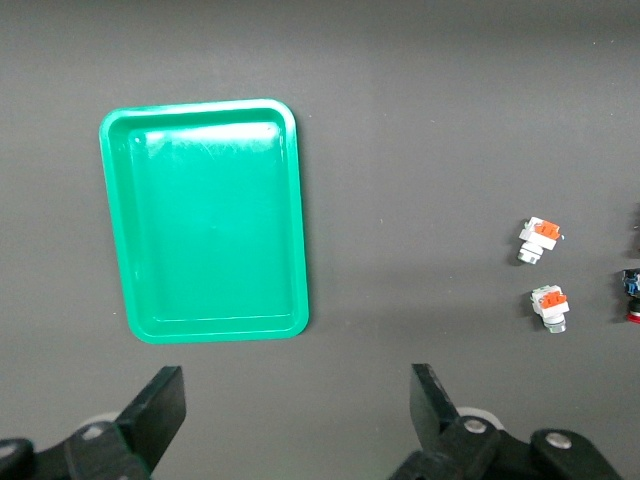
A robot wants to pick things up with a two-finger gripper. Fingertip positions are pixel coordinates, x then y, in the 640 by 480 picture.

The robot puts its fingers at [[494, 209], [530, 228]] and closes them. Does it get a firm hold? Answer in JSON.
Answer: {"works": false, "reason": "finger_hits_object"}

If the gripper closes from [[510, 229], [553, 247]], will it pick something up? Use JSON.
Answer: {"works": true}

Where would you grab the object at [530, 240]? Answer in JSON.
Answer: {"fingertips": [[511, 227], [549, 252]]}

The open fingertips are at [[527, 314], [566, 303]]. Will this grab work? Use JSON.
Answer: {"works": true}

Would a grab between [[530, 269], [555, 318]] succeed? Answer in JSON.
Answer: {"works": false, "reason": "finger_hits_object"}

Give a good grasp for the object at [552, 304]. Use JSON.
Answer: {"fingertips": [[519, 313], [572, 302]]}

